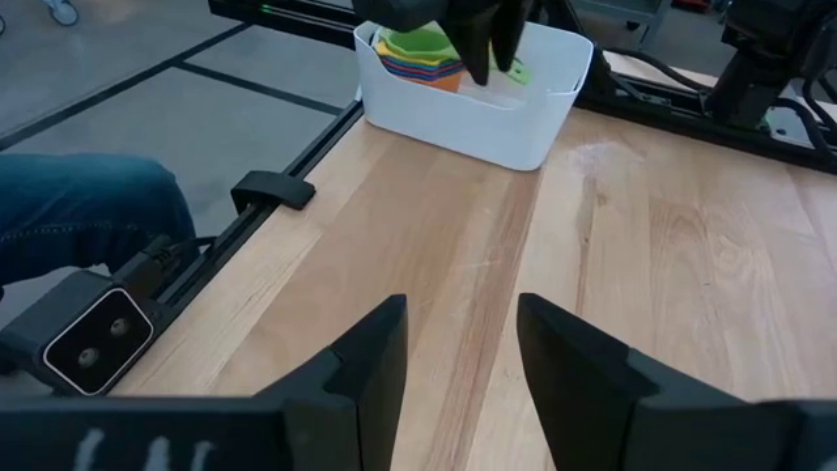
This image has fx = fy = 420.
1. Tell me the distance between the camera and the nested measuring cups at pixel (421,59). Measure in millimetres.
364 millimetres
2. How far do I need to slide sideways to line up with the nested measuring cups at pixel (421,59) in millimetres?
11 millimetres to the left
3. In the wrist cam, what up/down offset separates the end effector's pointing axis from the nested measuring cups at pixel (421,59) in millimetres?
72 millimetres up
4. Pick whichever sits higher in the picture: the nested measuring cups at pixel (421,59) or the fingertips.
the nested measuring cups at pixel (421,59)
